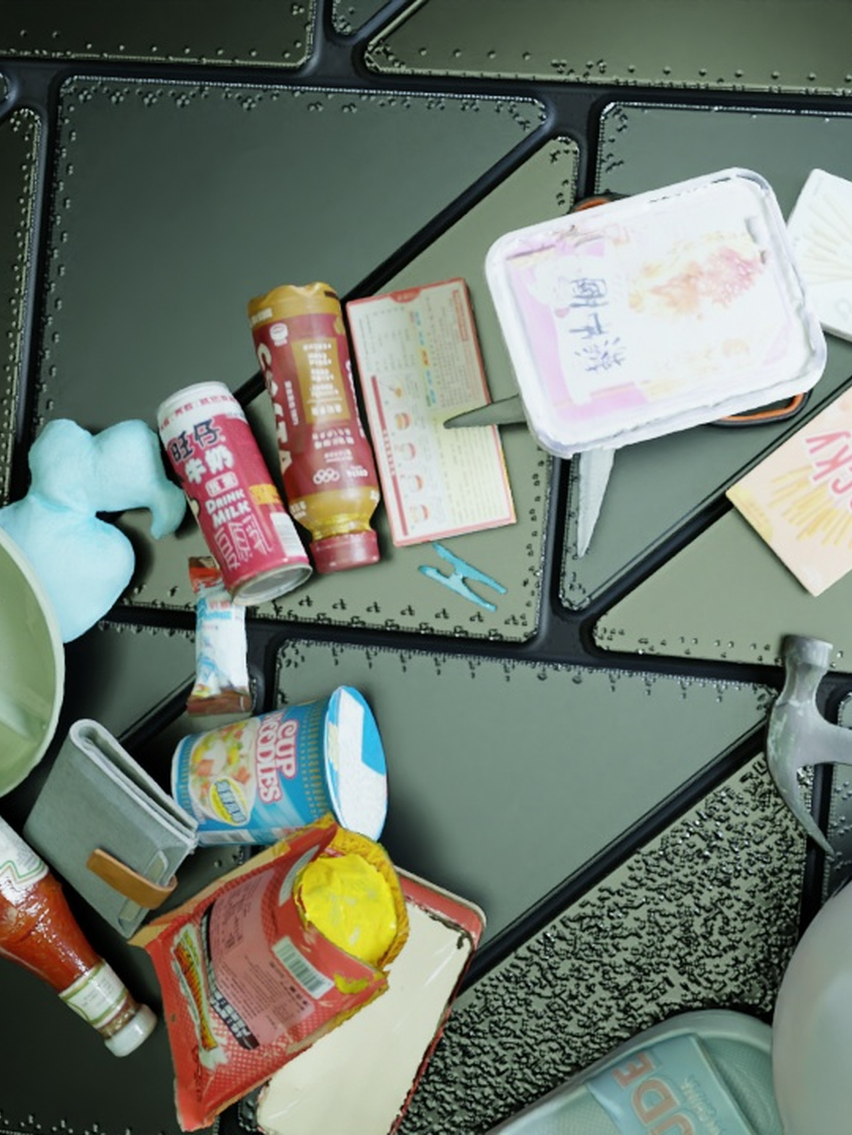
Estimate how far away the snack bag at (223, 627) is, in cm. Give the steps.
Edge pixels: (211, 557), (211, 717)
Real size across the view ≈ 10.1 cm
Size in pixels = 717 − 557 = 160 px
Focal length ≈ 1450 px
Distance = focal length × real size / size in pixels = 1450 × 10.1 / 160 = 91.5 cm
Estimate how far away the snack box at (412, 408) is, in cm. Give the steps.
Edge pixels: (405, 289), (456, 534)
Real size across the view ≈ 15.7 cm
Size in pixels = √((456 − 405)² + (534 − 289)²) = 250 px
Distance = focal length × real size / size in pixels = 1450 × 15.7 / 250 = 91.1 cm
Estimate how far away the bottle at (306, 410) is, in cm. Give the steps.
Edge pixels: (290, 285), (349, 570)
Real size across the view ≈ 18.0 cm
Size in pixels = √((349 − 290)² + (570 − 285)²) = 291 px
Distance = focal length × real size / size in pixels = 1450 × 18.0 / 291 = 89.7 cm
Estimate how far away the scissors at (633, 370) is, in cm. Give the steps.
Edge pixels: (488, 250), (589, 543)
Real size across the view ≈ 18.9 cm
Size in pixels = √((589 − 488)² + (543 − 250)²) = 310 px
Distance = focal length × real size / size in pixels = 1450 × 18.9 / 310 = 88.4 cm
